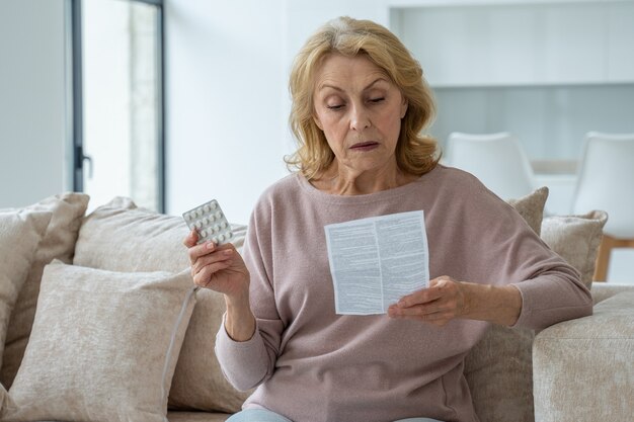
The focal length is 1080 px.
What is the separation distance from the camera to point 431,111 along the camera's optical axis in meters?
1.98

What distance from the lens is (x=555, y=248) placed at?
2.14 meters

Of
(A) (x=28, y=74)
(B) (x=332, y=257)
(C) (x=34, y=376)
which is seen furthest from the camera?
(A) (x=28, y=74)

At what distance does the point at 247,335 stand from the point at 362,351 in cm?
20

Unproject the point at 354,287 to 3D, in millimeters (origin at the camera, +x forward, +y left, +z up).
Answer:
(1822, -64, -130)

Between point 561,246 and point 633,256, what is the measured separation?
170 inches

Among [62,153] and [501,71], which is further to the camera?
[501,71]

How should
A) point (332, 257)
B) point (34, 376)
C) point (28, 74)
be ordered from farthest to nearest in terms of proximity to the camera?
point (28, 74)
point (34, 376)
point (332, 257)

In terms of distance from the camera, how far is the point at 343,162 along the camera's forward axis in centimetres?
192

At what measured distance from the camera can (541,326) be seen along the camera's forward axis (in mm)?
1756

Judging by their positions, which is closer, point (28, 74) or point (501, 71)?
point (28, 74)

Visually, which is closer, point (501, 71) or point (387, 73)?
point (387, 73)

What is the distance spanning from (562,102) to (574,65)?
358 millimetres

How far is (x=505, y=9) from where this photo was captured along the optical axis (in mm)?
6711

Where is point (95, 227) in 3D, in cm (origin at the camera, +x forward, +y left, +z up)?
(247, 51, -4)

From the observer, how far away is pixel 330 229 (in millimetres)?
1812

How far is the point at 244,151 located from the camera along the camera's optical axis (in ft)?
23.3

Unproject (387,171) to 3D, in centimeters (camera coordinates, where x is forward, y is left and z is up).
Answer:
(194, -13, 7)

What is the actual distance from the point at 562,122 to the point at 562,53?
1.69ft

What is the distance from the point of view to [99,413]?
2109mm

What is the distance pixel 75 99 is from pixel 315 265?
4.15m

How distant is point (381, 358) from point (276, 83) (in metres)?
5.33

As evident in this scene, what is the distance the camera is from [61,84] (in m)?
5.18
